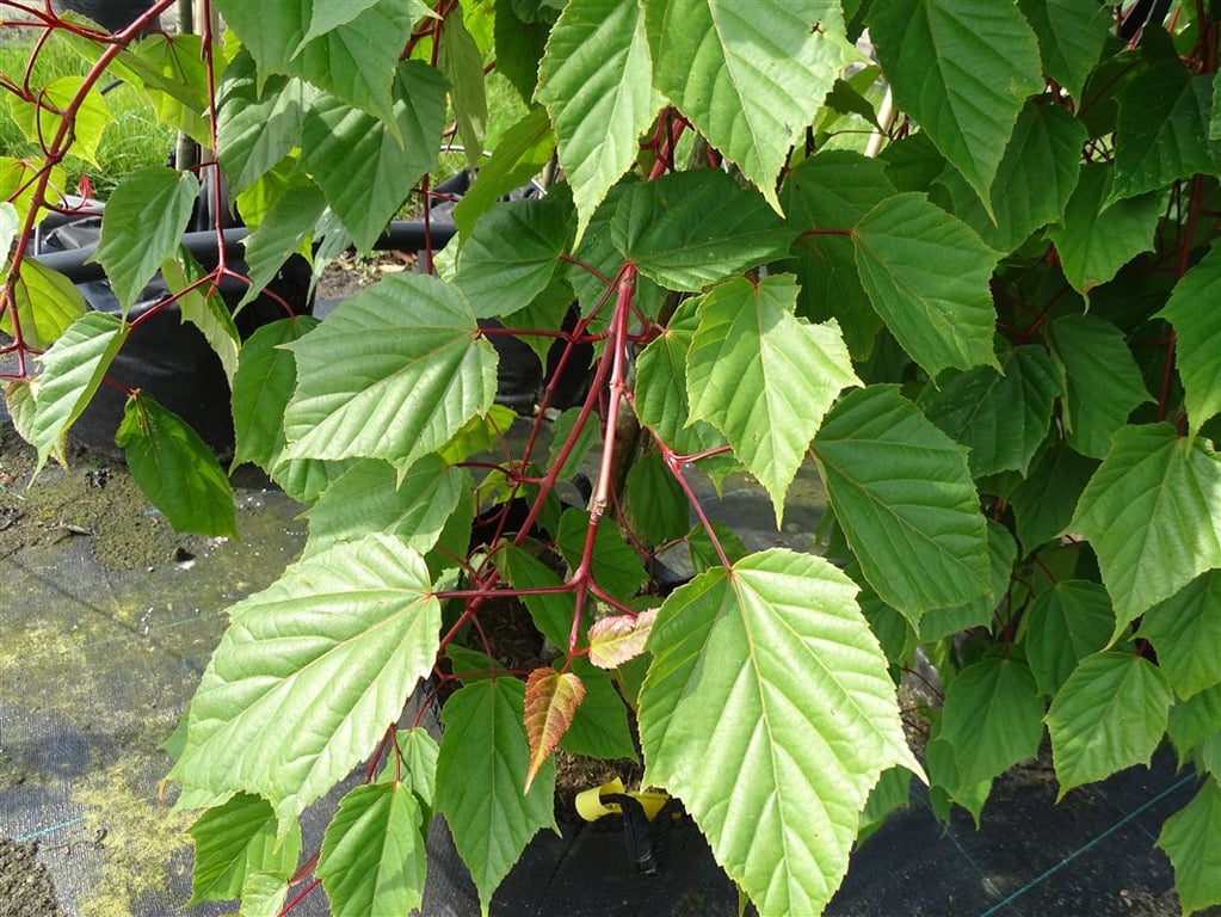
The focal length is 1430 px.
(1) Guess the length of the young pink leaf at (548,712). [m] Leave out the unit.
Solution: 0.043
